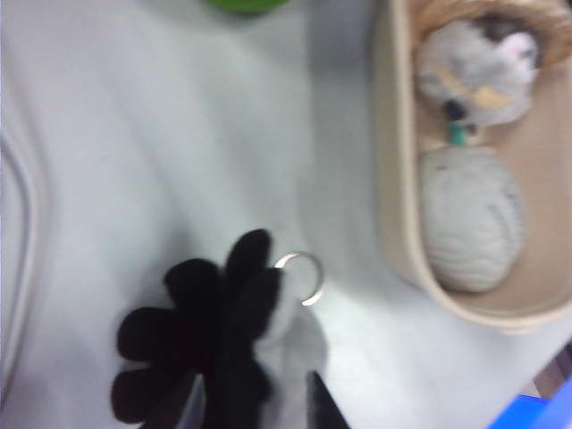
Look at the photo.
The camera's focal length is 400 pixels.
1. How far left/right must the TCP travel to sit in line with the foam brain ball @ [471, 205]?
8.5 cm to the right.
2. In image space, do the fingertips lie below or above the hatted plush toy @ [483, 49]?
Below.
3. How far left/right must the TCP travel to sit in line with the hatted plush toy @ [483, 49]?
9.3 cm to the right.
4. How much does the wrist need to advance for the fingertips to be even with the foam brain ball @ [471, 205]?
9.2 cm.
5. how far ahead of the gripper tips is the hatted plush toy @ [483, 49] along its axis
13.2 cm.
